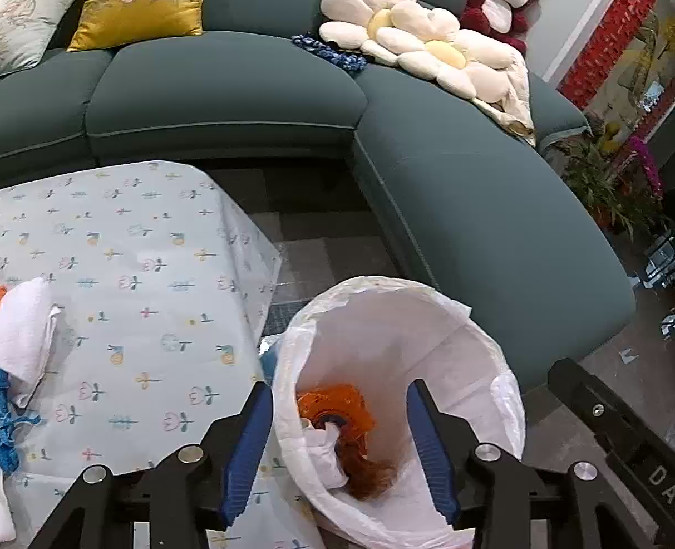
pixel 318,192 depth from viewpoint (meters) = 1.134
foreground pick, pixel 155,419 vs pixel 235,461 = pixel 235,461
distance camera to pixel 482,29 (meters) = 1.199
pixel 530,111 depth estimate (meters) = 1.076
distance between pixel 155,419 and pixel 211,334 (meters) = 0.088
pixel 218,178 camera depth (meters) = 1.030
